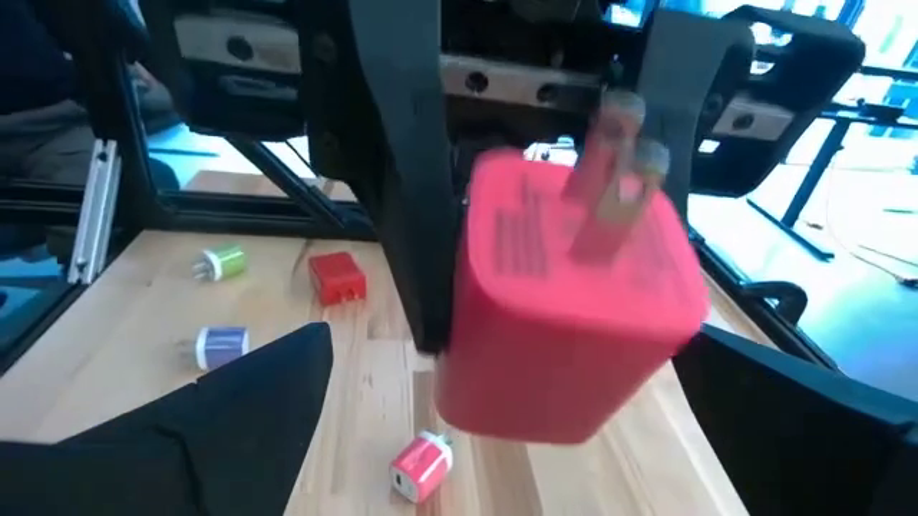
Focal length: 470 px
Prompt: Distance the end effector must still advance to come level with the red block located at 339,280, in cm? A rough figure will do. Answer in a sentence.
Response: The red block located at 339,280 lies ahead of the gripper tips, along the gripper axis, by 34 cm.

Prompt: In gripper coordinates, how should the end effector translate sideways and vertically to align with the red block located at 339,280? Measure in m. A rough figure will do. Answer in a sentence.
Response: Aligning the claw with the red block located at 339,280 in the end effector's frame takes 0.14 m left and 0.13 m down.

